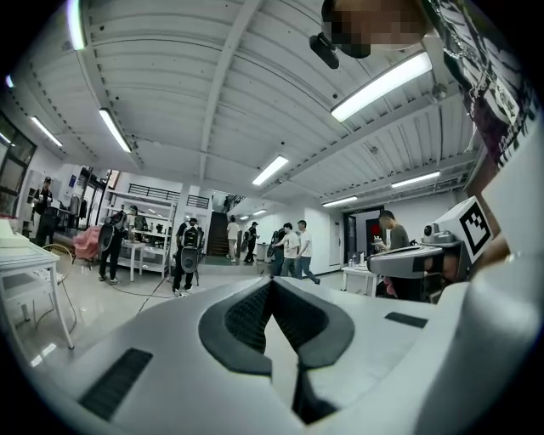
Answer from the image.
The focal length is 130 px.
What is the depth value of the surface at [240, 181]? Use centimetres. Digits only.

386.8

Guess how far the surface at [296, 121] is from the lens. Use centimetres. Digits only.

168.8

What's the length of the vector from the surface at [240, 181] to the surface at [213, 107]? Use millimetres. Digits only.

2635

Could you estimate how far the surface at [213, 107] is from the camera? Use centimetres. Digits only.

125.9

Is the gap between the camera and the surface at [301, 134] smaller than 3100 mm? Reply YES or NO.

YES

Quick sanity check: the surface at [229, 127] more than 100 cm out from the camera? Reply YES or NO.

YES

